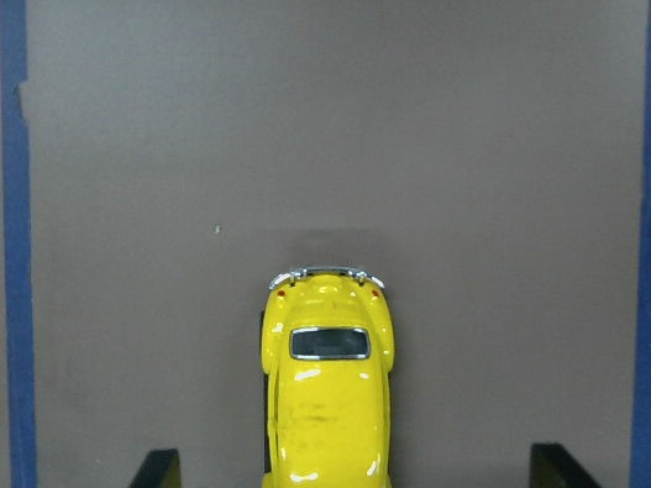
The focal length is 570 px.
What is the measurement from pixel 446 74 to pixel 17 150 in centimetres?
16.2

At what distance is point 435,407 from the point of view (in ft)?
0.727

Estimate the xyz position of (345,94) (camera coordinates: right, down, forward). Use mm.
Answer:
(7, -56, 215)

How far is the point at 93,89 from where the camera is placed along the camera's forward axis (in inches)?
8.32

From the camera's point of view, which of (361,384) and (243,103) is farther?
(243,103)

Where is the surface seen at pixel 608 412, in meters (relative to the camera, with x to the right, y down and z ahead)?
(0.110, 0.065, 0.225)

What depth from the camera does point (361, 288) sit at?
20.2cm

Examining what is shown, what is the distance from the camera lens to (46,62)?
210mm

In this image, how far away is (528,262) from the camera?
221 millimetres

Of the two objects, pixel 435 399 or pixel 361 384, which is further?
pixel 435 399

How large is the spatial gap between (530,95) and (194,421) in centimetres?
17.7

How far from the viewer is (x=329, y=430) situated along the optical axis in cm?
17.9

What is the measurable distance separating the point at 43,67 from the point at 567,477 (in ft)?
0.698

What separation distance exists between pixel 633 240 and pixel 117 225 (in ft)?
0.640

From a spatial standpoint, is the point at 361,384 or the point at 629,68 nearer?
the point at 361,384

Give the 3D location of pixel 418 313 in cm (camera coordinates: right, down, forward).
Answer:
(3.5, 2.6, 22.0)

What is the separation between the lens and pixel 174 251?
8.47 inches

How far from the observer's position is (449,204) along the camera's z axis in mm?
218

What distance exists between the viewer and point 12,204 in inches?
8.34

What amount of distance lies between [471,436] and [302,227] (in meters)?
0.104

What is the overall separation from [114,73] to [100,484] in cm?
15.6
